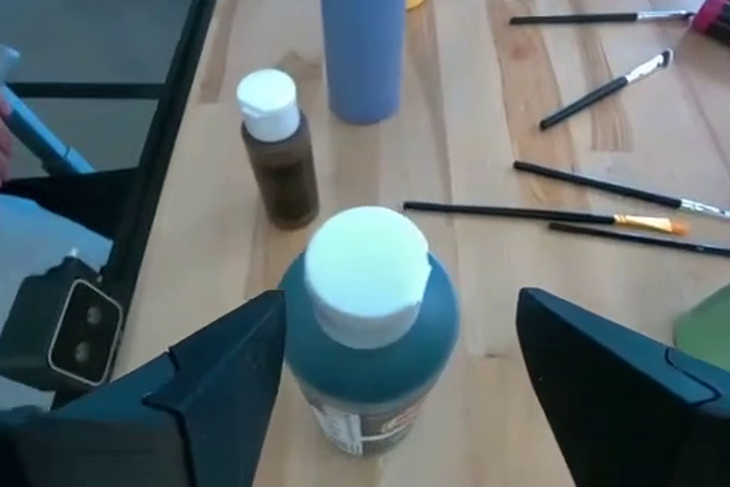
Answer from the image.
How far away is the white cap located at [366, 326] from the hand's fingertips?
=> Roughly 13 mm
